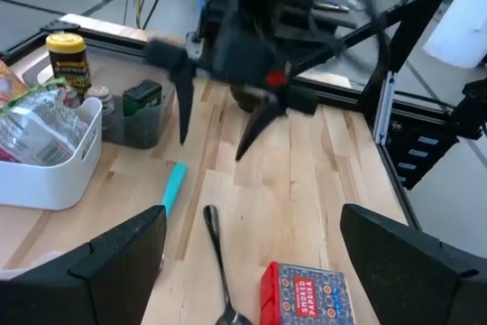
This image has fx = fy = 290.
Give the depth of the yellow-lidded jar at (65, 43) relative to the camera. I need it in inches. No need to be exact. The yellow-lidded jar at (65, 43) sits about 16 inches away.
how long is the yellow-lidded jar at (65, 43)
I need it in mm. around 96 millimeters
